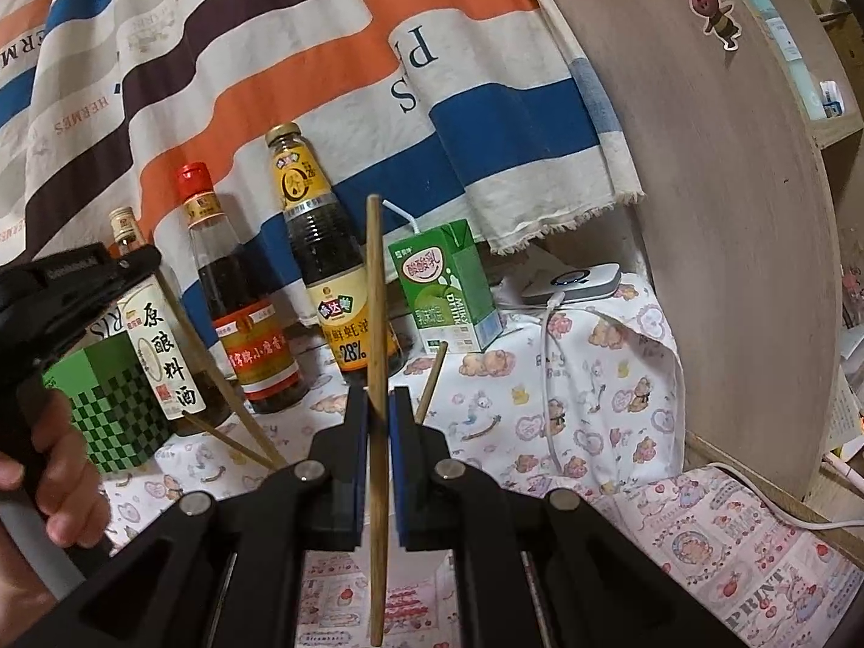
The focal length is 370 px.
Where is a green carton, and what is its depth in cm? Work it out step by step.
Position in the image: (438, 265)
Edge pixels: (427, 231), (468, 352)
Apparent size = √((468 − 427)² + (352 − 231)²) = 128 px
True size ≈ 10.7 cm
Distance from the camera = focal length × true size / apparent size = 370 × 10.7 / 128 = 30.9 cm
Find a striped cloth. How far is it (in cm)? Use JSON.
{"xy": [141, 34], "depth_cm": 30.3}
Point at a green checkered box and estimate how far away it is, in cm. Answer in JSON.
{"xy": [121, 421], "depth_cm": 29.3}
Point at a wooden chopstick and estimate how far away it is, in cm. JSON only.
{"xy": [378, 388], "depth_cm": 11.3}
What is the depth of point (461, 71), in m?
0.226
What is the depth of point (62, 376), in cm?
28.0
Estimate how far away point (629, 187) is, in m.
0.237
